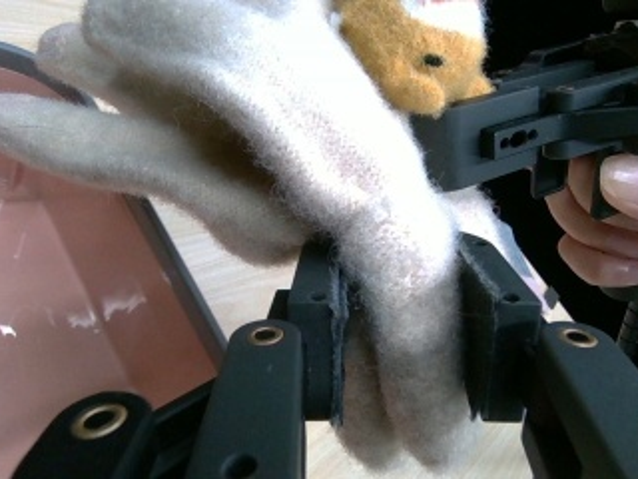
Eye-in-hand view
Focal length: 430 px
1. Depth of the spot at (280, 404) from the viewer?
2.2 inches from the camera.
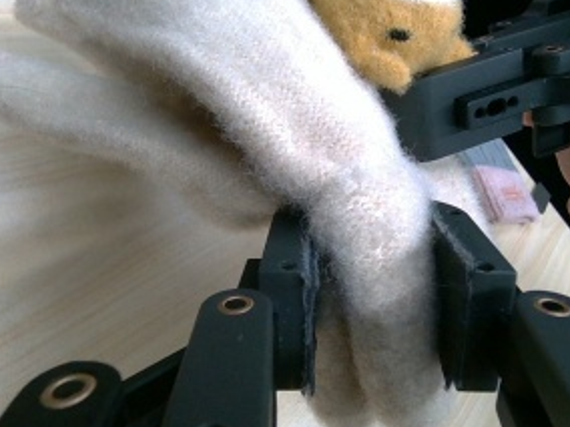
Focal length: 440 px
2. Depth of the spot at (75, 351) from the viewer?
6.5 inches from the camera.
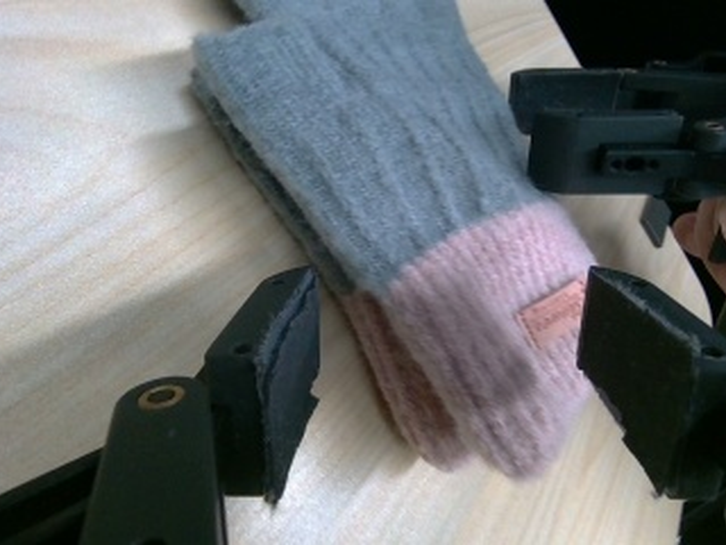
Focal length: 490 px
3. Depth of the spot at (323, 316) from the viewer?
5.0 inches from the camera.
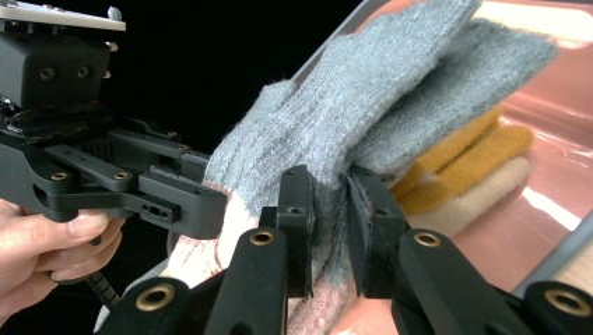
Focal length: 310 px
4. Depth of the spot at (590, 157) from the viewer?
7.0 inches from the camera.
